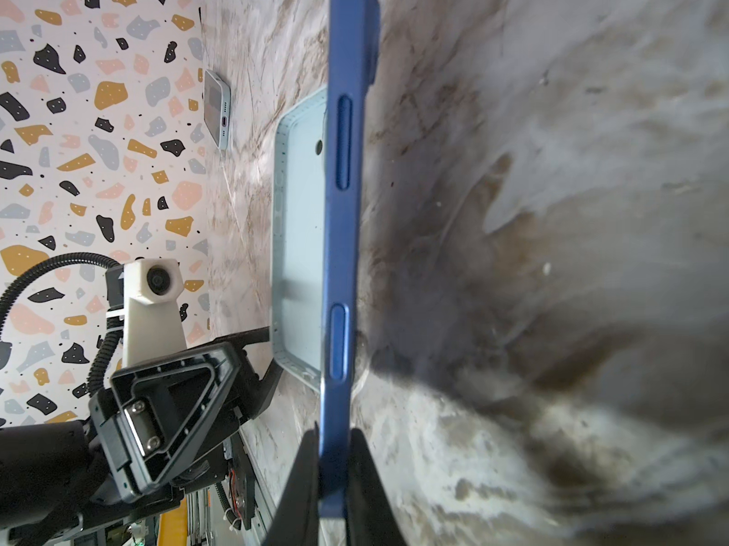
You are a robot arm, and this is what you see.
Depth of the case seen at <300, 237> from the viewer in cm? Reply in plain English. Roughly 19.8 cm from the viewpoint.
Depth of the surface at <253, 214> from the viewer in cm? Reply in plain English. Roughly 30.6 cm from the viewpoint.
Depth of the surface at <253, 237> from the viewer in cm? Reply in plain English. Roughly 30.9 cm from the viewpoint.
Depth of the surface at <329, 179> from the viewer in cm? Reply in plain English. Roughly 6.3 cm from the viewpoint.
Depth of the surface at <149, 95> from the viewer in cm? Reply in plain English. Roughly 56.3 cm from the viewpoint.
